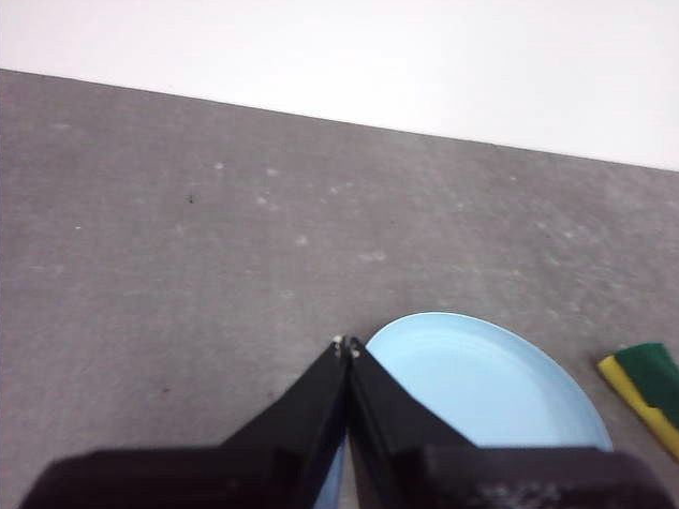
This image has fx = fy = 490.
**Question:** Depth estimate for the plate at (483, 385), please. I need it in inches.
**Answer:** Approximately 16.3in.

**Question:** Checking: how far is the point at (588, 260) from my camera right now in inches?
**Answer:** Approximately 25.3in.

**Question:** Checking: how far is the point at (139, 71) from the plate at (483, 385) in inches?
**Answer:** Approximately 24.9in.

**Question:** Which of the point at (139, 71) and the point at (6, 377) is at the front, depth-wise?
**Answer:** The point at (6, 377).

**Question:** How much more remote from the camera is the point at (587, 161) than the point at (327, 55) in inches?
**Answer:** Approximately 7.8in.

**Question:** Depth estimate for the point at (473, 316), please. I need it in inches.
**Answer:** Approximately 19.5in.

